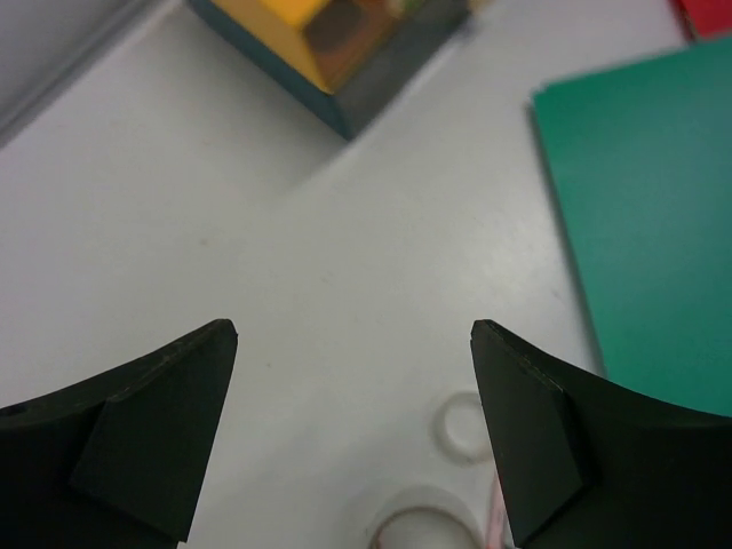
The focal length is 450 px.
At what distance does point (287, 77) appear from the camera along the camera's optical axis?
385 millimetres

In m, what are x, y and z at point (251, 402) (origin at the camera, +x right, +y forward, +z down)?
(-0.096, 0.370, 0.109)

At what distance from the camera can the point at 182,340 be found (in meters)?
0.119

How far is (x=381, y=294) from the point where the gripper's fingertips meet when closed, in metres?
0.223

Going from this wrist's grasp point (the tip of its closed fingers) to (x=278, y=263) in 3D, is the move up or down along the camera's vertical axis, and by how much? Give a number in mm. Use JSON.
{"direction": "up", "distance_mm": 24}

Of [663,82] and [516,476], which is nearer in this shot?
[516,476]

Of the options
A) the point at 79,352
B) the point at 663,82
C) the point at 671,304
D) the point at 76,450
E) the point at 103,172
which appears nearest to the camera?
the point at 76,450

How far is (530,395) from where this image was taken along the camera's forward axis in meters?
0.094

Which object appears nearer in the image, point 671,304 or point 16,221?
point 671,304

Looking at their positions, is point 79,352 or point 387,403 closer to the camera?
point 387,403

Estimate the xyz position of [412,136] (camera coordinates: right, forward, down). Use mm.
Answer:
(42, 396, -122)

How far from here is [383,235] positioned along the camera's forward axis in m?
0.382

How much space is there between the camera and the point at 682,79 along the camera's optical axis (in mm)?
360

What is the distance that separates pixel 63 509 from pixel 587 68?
1.474 ft

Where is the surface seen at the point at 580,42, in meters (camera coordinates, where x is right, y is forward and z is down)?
(0.191, 0.385, -0.203)

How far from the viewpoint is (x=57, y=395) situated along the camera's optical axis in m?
0.081

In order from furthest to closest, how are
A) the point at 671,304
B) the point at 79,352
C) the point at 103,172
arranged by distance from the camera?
the point at 103,172 > the point at 79,352 > the point at 671,304

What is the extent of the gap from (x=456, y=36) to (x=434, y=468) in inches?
14.89

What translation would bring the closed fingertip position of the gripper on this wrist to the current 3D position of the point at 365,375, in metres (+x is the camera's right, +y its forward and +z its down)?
(0.006, 0.210, 0.068)

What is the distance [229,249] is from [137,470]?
13.03 inches

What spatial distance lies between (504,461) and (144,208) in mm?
415

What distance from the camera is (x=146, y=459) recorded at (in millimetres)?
91

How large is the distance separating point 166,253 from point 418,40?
29.2 centimetres

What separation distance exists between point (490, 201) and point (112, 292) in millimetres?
354

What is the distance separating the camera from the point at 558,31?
391mm

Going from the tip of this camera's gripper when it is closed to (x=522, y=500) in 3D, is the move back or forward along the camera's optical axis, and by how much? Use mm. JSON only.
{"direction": "back", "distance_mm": 50}

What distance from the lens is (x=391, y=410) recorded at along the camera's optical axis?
35.0 cm
